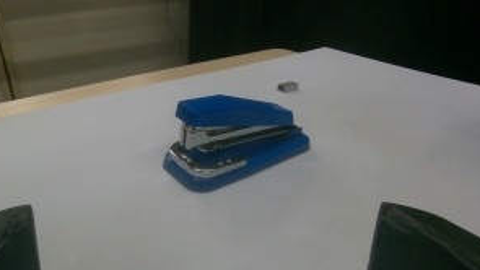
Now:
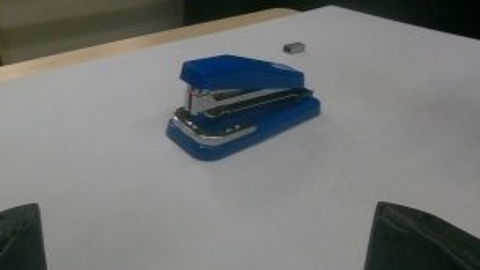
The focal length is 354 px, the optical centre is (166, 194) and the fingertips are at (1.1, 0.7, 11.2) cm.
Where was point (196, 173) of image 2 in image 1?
[189, 203]
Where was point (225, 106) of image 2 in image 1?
[217, 141]
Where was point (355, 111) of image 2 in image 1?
[343, 147]
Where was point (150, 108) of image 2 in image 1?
[150, 142]
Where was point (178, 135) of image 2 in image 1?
[173, 168]
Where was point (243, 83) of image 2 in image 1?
[234, 121]
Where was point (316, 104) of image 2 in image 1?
[305, 140]
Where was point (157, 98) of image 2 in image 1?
[156, 133]
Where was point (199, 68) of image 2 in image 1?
[192, 107]
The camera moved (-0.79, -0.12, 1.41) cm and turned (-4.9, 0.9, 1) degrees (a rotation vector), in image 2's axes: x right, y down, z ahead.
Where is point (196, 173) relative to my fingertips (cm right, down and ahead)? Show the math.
In image 1: (189, 203)
Lens distortion: small
Without the rotation = (189, 203) rotated by (4.9, -0.9, -1) degrees = (183, 172)
Disparity in x = 183 - 196 = -13 px
Pixels from centre = 183 - 166 = 17 px
Depth = (focal length × move right - pixels from centre × move ahead) / disparity = (354 × (-0.79) - 17 × 1.41) / (-13) = (-279.66 - 23.97) / (-13) = -303.63 / (-13) = 23.4 cm
Right of the camera = (x - centre x) × depth / focal length = (196 - 166) × 23.4 / 354 = 2.0 cm
Down from the camera = (y - centre y) × depth / focal length = (173 - 194) × 23.4 / 354 = -1.4 cm
Offset = (right, down, depth) - fingertips = (2.0, -1.4, 23.4) - (1.1, 0.7, 11.2) = (0.9, -2.1, 12.2) cm
Between the fingers? no
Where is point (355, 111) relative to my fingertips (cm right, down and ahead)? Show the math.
In image 1: (343, 147)
Lens distortion: small
Without the rotation = (343, 147) rotated by (4.9, -0.9, -1) degrees = (338, 113)
Disparity in x = 338 - 355 = -17 px
Pixels from centre = 338 - 166 = 172 px
Depth = (focal length × move right - pixels from centre × move ahead) / disparity = (354 × (-0.79) - 172 × 1.41) / (-17) = (-279.66 - 242.52) / (-17) = -522.18 / (-17) = 30.7 cm
Right of the camera ≈ 16.5 cm
Down from the camera ≈ -7.3 cm
Offset = (right, down, depth) - fingertips = (16.5, -7.3, 30.7) - (1.1, 0.7, 11.2) = (15.4, -8.0, 19.5) cm
Between the fingers? no
